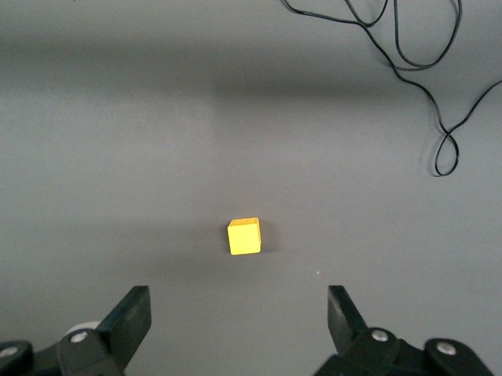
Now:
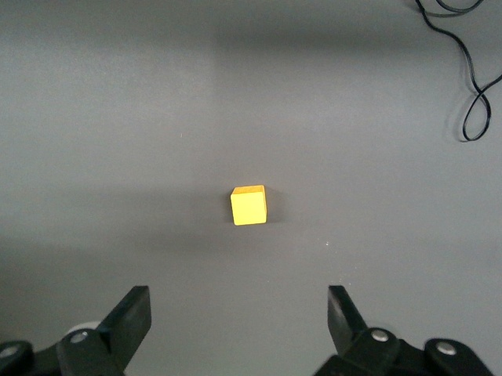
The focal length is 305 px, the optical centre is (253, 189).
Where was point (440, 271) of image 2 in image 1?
[425, 297]
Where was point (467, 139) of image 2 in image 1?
[440, 174]
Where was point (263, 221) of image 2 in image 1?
[258, 251]
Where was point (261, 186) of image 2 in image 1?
[256, 219]
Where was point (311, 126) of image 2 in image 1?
[299, 164]
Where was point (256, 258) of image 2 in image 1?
[252, 287]
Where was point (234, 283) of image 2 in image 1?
[231, 311]
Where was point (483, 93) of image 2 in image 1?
[450, 134]
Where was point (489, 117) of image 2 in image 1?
[457, 154]
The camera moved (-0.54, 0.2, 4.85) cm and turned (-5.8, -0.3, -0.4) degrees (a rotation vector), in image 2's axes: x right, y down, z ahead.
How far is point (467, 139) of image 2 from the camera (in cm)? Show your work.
Same point in image 1: (440, 174)
Lens distortion: small
Corrected for the turn = (440, 174) rotated by (5.8, 0.3, 0.4) degrees = (444, 144)
Disparity in x = 444 − 467 = -23 px
Pixels from centre = 444 − 253 = 191 px
Depth = (focal length × move right − pixels from centre × move ahead) / disparity = (305 × (-0.54) − 191 × 4.85) / (-23) = (-164.7 − 926.35) / (-23) = -1091.05 / (-23) = 47.4 cm
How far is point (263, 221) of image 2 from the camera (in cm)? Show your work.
Same point in image 1: (258, 251)
Lens distortion: small
Corrected for the turn = (258, 251) rotated by (5.8, 0.3, 0.4) degrees = (259, 219)
Disparity in x = 259 − 263 = -4 px, too small to triangulate
Depth by eye ≈ 47.5 cm
